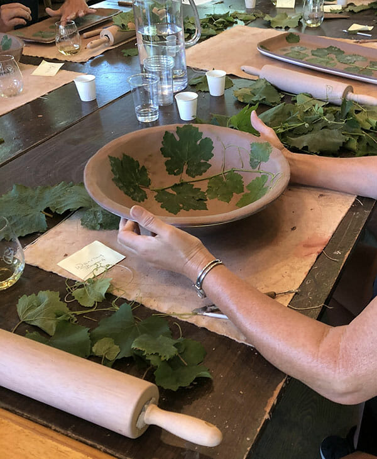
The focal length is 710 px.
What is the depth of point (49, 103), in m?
1.698
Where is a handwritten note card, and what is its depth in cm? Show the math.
Pixel: (91, 260)
Opposite edges: (61, 267), (124, 255)
Apparent size = √((124 − 61)² + (267 − 255)²) = 64 px
Actual size ≈ 10.0 cm
Depth = focal length × actual size / apparent size = 710 × 10.0 / 64 = 110.9 cm
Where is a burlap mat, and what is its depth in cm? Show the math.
Pixel: (239, 246)
Opposite edges: (30, 264), (332, 234)
Apparent size = √((332 − 30)² + (264 − 234)²) = 303 px
Actual size ≈ 48.5 cm
Depth = focal length × actual size / apparent size = 710 × 48.5 / 303 = 113.6 cm
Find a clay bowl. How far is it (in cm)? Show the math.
Pixel: (159, 175)
Opposite edges: (84, 173), (288, 175)
Apparent size = √((288 − 84)² + (175 − 173)²) = 204 px
Actual size ≈ 34.7 cm
Depth = focal length × actual size / apparent size = 710 × 34.7 / 204 = 120.8 cm
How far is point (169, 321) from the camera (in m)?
1.021
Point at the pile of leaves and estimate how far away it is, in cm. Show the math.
Pixel: (112, 333)
Opposite edges: (18, 301), (210, 376)
Apparent size = √((210 − 18)² + (376 − 301)²) = 206 px
Actual size ≈ 28.6 cm
Depth = focal length × actual size / apparent size = 710 × 28.6 / 206 = 98.6 cm
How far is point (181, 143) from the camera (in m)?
1.276
